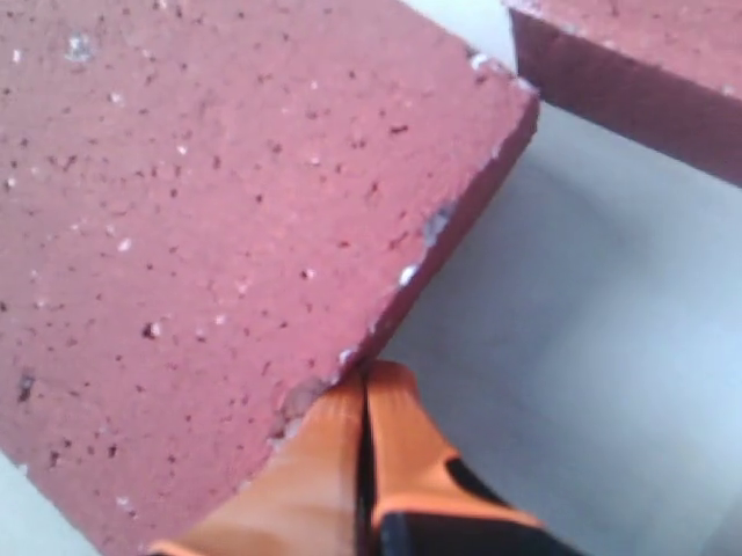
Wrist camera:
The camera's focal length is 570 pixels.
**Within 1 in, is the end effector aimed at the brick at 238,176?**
No

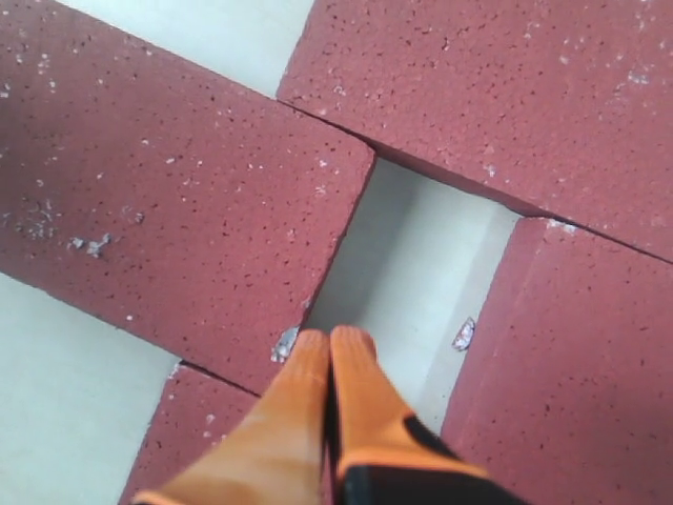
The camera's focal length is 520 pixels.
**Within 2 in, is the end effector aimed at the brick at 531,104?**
No

